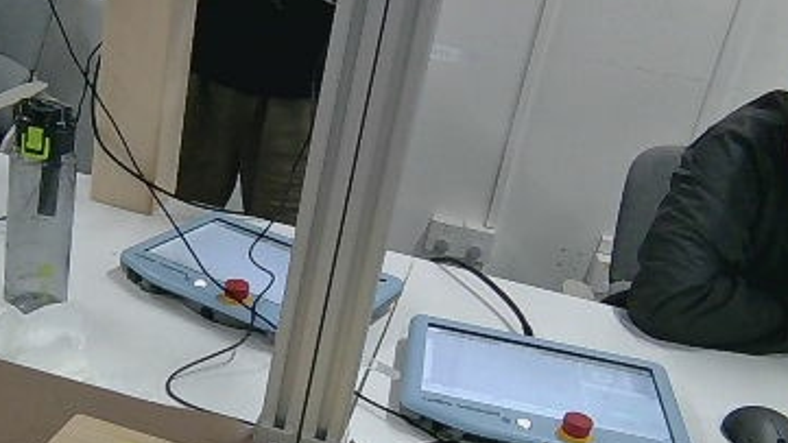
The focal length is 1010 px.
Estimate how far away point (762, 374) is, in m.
1.27
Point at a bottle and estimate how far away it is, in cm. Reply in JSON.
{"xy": [42, 140], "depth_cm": 100.6}
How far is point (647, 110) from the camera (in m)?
2.46
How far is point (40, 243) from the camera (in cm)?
107.3
